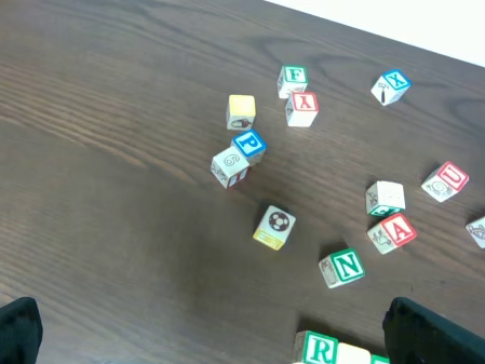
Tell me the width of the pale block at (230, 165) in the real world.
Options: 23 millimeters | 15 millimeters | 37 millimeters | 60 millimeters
37 millimeters
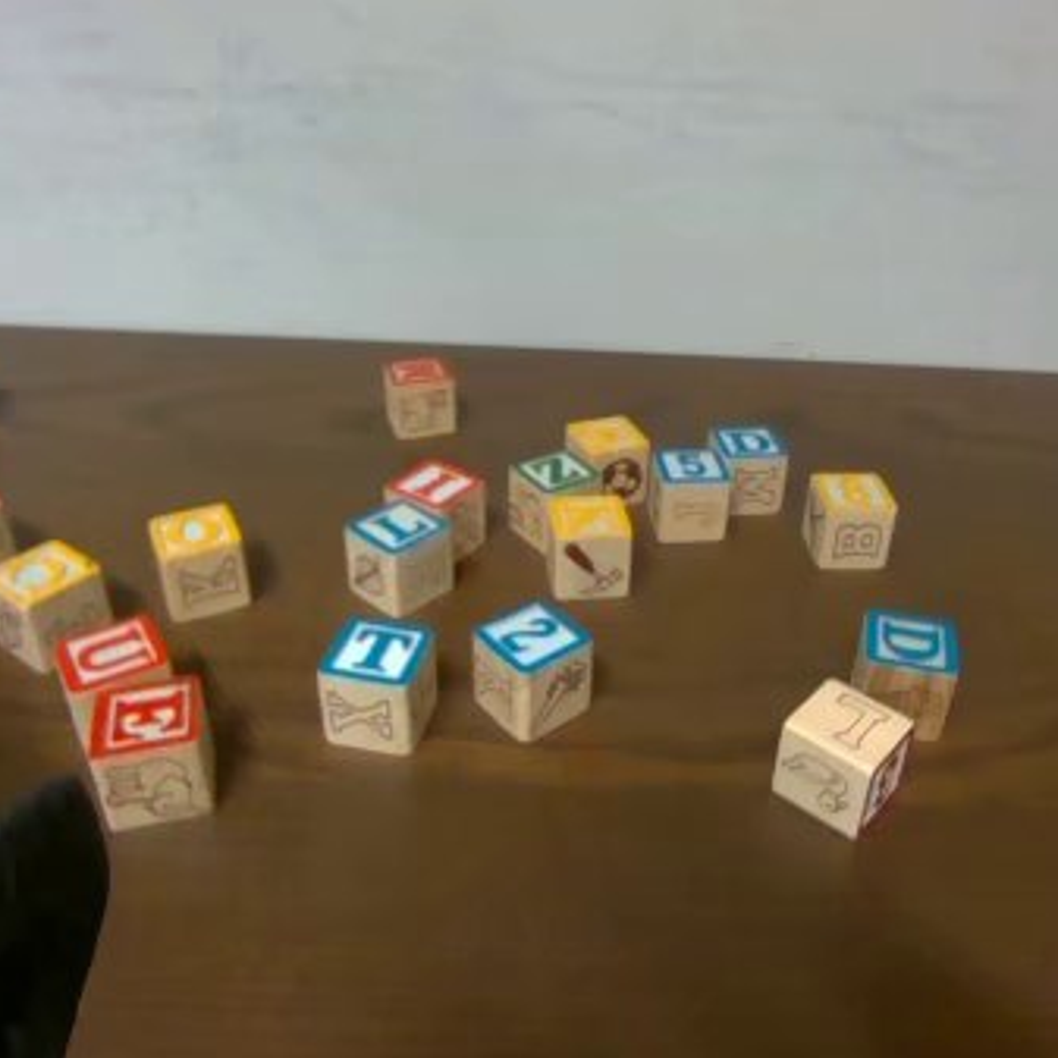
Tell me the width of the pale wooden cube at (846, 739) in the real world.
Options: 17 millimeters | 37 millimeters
37 millimeters
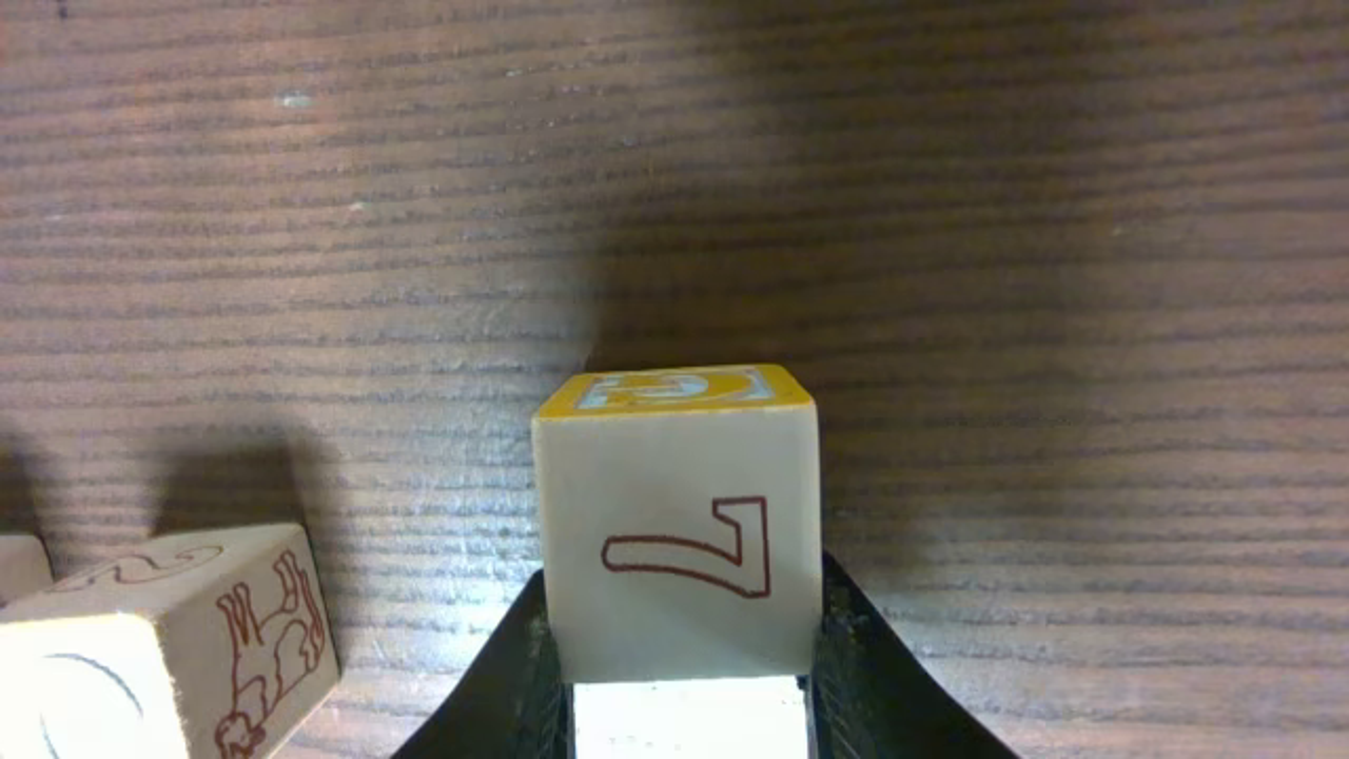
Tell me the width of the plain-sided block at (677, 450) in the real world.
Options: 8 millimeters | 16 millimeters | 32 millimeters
32 millimeters
